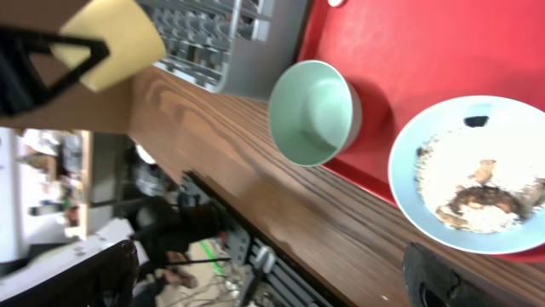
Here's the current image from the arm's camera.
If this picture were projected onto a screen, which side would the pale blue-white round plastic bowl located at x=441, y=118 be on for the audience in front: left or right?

Right.

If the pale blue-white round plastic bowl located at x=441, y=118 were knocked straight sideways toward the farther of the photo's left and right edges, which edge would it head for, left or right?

Left.

